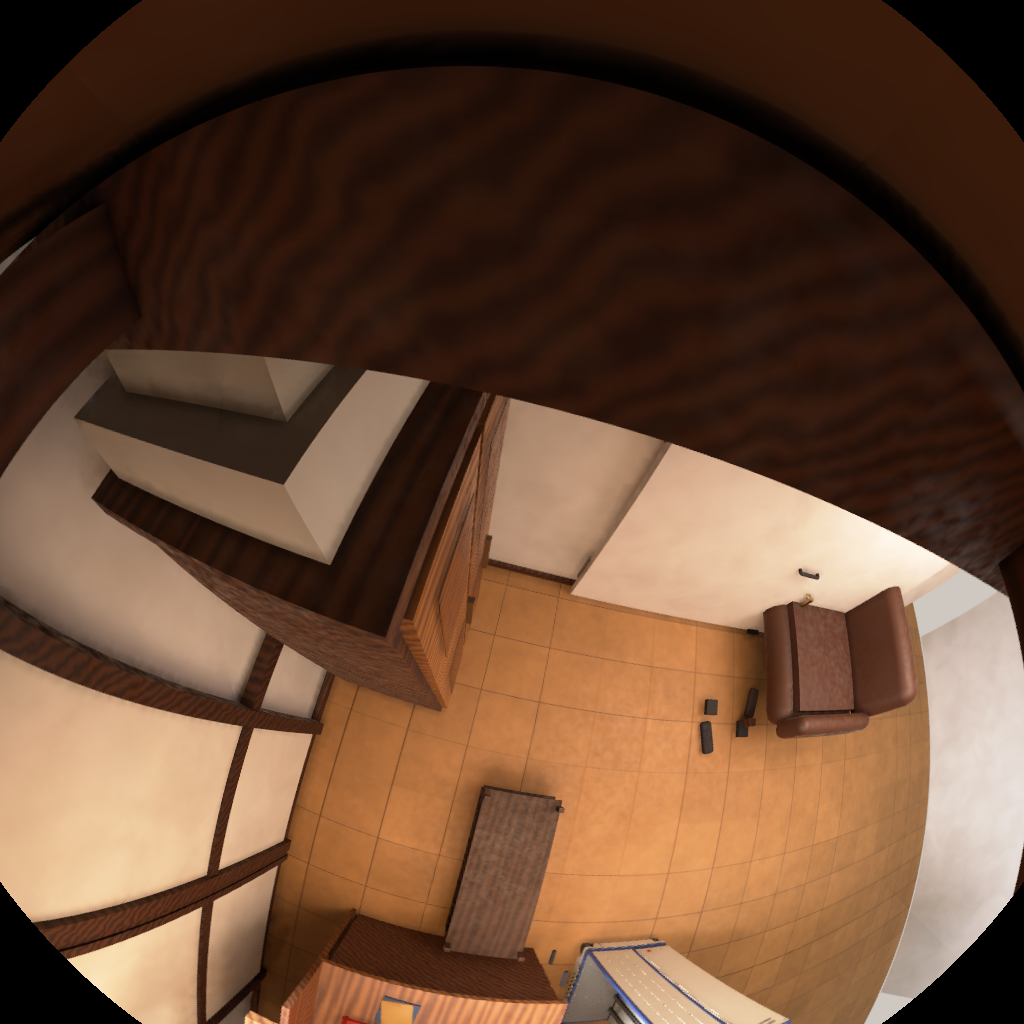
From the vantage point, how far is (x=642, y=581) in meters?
2.420

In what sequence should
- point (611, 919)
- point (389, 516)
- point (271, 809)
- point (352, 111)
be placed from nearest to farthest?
point (352, 111) < point (389, 516) < point (271, 809) < point (611, 919)

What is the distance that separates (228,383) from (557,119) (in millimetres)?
422

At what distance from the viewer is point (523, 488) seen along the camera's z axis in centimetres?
207.6

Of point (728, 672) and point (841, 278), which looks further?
point (728, 672)

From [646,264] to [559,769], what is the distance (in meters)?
2.661

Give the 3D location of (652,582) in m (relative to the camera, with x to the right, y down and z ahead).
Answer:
(0.942, 0.472, 2.405)

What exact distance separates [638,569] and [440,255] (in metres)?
2.358

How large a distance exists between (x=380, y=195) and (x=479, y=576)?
76.97 inches

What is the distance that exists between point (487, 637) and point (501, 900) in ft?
5.855

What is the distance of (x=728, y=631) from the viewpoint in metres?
2.776

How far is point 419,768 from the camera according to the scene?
1.983 meters

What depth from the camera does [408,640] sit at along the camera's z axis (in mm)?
689

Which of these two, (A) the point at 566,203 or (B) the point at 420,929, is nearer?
(A) the point at 566,203

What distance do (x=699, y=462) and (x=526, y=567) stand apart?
64.20 inches

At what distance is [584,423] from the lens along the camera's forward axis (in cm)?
161.7

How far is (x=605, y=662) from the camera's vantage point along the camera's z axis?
2.544 metres

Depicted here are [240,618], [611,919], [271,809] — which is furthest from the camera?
[611,919]

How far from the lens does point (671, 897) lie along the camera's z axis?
151.9 cm

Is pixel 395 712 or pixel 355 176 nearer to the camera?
pixel 355 176

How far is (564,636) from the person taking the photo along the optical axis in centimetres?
262.3

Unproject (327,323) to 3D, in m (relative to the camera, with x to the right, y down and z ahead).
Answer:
(-0.114, -0.116, 0.196)

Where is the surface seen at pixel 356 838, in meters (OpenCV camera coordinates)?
(-0.980, 2.057, 1.630)
